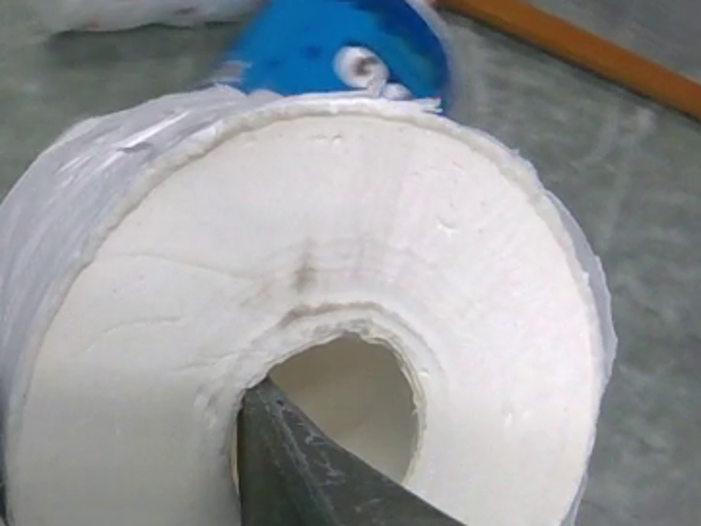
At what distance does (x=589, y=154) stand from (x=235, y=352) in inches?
20.48

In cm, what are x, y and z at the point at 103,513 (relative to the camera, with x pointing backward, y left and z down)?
(-12.6, 3.8, 3.9)

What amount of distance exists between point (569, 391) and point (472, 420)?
2.0 centimetres

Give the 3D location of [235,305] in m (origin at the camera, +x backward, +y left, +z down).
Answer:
(-0.129, 0.018, 0.007)

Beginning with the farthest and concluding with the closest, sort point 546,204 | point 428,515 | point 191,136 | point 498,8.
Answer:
point 498,8 → point 546,204 → point 191,136 → point 428,515

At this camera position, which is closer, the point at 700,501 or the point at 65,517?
the point at 65,517

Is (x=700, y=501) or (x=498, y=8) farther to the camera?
(x=700, y=501)

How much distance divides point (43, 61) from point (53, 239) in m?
0.33

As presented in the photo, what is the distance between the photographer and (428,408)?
0.494 feet

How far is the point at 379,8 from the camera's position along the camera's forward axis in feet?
1.34

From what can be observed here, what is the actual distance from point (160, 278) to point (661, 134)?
59.0 centimetres

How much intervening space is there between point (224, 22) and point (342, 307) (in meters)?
0.38

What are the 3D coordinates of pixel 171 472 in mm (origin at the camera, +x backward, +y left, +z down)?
(-130, 28, 33)

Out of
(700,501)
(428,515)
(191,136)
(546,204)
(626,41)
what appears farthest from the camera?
(626,41)

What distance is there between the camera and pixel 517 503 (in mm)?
163

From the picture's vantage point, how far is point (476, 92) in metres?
0.57

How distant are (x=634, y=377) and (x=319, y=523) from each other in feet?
1.78

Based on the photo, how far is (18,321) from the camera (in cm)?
12.2

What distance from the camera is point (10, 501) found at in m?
0.12

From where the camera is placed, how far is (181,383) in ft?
0.42

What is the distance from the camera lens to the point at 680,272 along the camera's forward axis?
0.64 meters

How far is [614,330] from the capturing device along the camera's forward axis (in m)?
0.59
